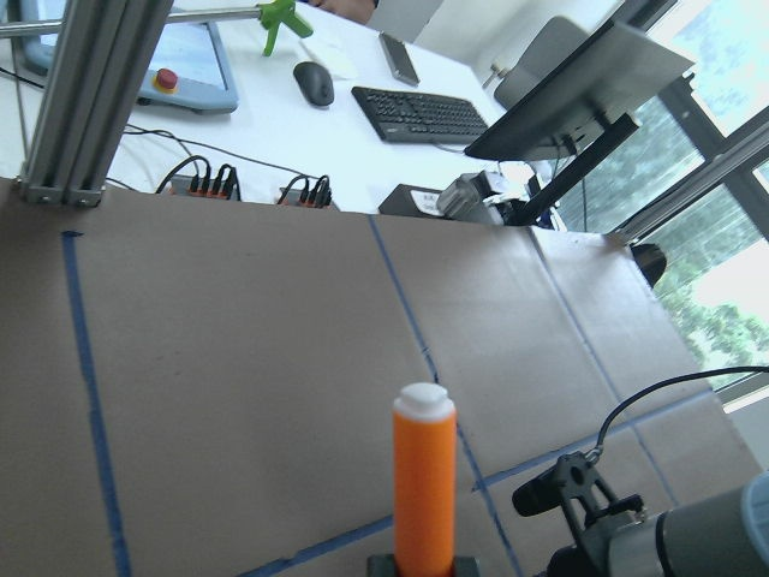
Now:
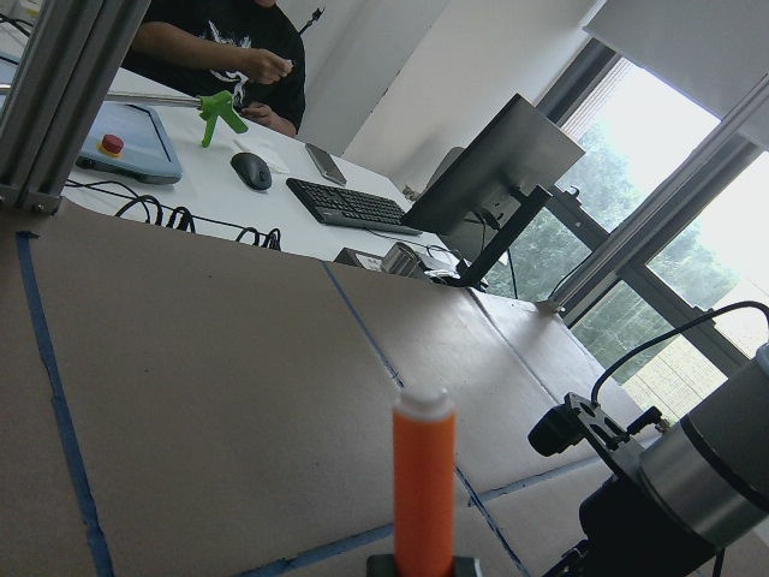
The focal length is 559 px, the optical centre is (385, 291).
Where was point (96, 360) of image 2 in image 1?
[131, 367]
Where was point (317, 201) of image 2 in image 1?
[382, 115]
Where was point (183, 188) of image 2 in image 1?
[240, 115]
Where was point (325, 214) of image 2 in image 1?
[388, 132]
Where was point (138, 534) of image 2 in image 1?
[158, 542]
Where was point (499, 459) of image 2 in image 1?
[516, 436]
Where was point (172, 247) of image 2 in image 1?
[213, 224]
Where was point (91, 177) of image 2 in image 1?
[149, 116]
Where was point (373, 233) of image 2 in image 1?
[440, 148]
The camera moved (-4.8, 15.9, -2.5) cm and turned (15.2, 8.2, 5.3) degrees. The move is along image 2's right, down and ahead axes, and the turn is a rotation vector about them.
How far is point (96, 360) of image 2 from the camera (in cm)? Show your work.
Match in image 1: (131, 367)
Lens distortion: small
Without the rotation = (131, 367) rotated by (-15.2, -8.2, -5.3) degrees = (16, 574)
Parallax in y = 574 - 360 = 214 px
Pixels from centre = 574 - 291 = 283 px
Depth = (focal length × move down - pixels from centre × move ahead) / parallax = (559 × 15.9 - 283 × (-2.5)) / 214 = (8888.1 - (-707.5)) / 214 = 9595.6 / 214 = 44.8 cm
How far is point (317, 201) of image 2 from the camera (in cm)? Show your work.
Match in image 1: (382, 115)
Lens distortion: small
Without the rotation = (382, 115) rotated by (-15.2, -8.2, -5.3) degrees = (294, 272)
Parallax in y = 272 - 201 = 71 px
Pixels from centre = 272 - 291 = -19 px
Depth = (focal length × move down - pixels from centre × move ahead) / parallax = (559 × 15.9 - (-19) × (-2.5)) / 71 = (8888.1 - 47.5) / 71 = 8840.6 / 71 = 124.5 cm
